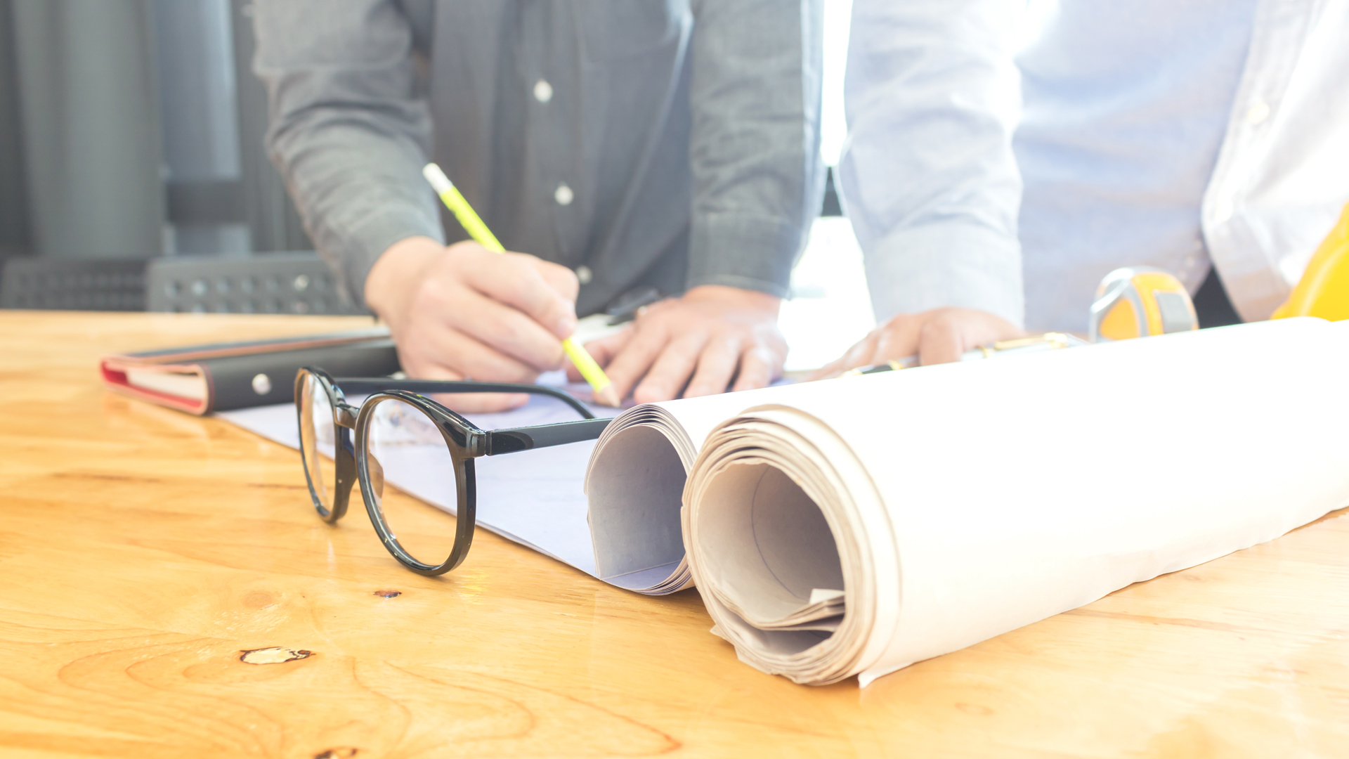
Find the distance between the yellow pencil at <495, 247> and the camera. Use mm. 638
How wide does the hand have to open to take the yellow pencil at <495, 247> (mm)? 8
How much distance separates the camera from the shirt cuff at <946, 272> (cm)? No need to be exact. 67
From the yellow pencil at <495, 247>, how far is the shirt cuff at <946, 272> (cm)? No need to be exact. 28
